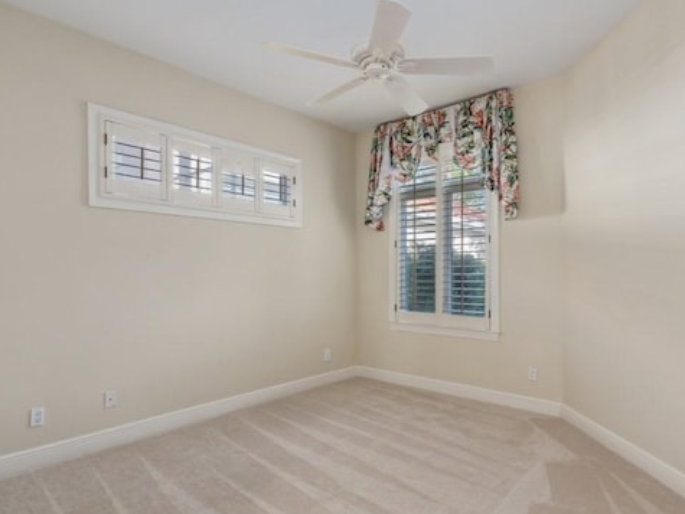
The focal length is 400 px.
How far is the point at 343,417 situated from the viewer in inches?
132

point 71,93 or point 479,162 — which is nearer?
point 71,93

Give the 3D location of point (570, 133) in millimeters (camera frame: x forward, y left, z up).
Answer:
(3111, -1831, 984)

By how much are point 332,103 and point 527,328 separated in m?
2.76

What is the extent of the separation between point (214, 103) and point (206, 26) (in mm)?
837

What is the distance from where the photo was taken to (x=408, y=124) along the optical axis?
4.14 meters

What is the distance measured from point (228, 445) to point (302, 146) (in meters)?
2.85

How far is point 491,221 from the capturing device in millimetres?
3632

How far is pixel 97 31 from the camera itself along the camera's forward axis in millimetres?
2939

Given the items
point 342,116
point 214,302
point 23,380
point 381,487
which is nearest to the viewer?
point 381,487

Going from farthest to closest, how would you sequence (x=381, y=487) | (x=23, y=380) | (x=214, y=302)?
(x=214, y=302)
(x=23, y=380)
(x=381, y=487)

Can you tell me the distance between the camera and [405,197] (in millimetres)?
4300

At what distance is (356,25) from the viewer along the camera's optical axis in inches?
106

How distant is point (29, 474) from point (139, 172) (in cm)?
206

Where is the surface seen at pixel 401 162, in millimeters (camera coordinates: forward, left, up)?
(4182, -633, 973)

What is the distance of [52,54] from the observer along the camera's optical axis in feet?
9.32

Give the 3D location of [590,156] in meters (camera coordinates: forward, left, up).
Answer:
(2.86, -1.84, 0.74)

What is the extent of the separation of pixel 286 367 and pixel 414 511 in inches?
88.8

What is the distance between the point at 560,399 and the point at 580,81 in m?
2.55

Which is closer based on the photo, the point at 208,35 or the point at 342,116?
the point at 208,35

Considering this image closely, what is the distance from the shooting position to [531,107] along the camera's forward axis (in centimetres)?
341

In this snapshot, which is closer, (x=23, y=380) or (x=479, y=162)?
(x=23, y=380)

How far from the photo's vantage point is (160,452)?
2829mm
